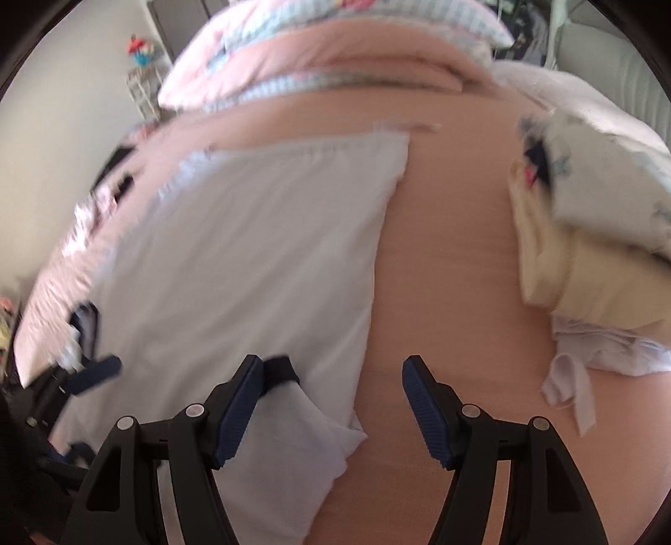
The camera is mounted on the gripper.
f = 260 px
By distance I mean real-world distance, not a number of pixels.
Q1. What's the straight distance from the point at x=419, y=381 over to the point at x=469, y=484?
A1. about 0.051 m

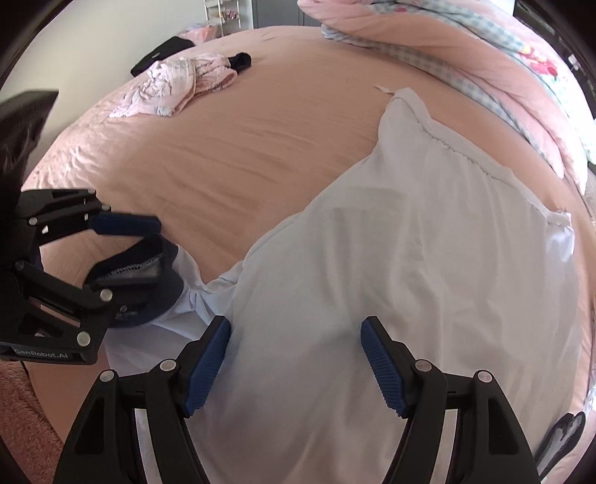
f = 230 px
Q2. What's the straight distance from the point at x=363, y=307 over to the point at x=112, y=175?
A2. about 0.260 m

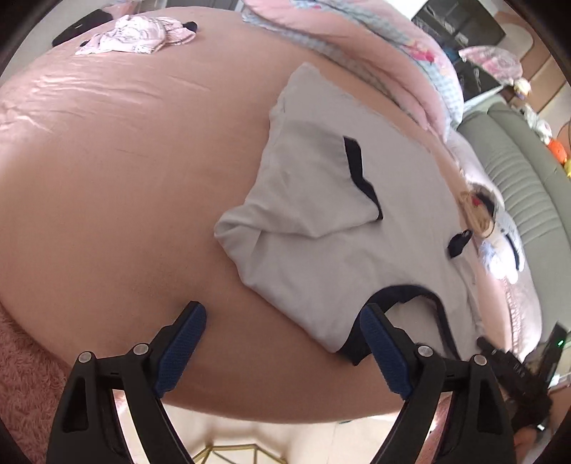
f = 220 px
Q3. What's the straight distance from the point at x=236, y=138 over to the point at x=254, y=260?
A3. about 0.122 m

